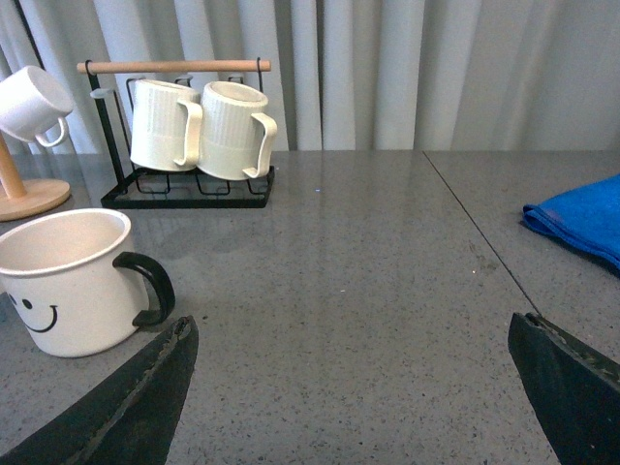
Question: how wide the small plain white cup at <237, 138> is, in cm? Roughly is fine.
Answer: 9 centimeters, roughly.

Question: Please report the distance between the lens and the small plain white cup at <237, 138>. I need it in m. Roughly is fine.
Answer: Roughly 0.45 meters.

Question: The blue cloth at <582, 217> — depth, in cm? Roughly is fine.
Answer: It's 43 centimeters away.

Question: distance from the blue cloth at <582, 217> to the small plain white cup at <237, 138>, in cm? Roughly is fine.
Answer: Somewhere around 40 centimeters.

